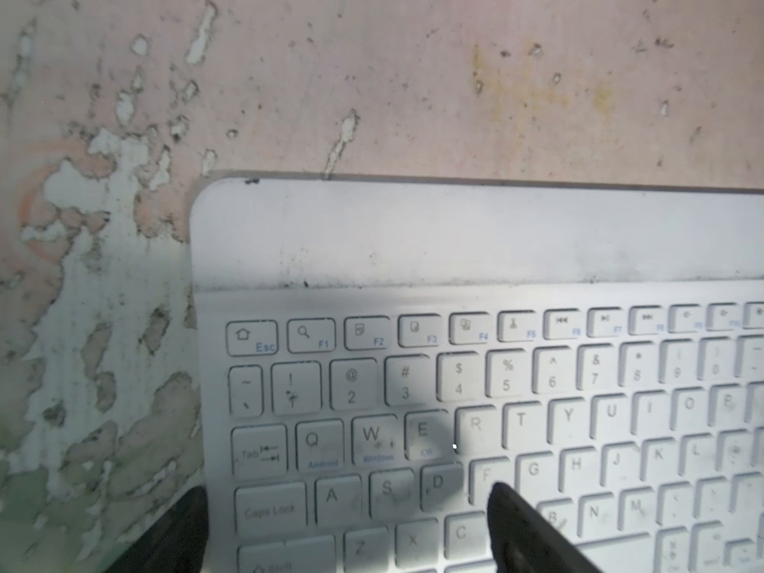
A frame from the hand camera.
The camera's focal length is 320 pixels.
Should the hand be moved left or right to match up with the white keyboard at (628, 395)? right
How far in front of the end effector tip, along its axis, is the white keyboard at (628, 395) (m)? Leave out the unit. 0.023
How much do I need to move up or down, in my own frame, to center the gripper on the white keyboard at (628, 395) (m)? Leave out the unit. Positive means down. -0.010
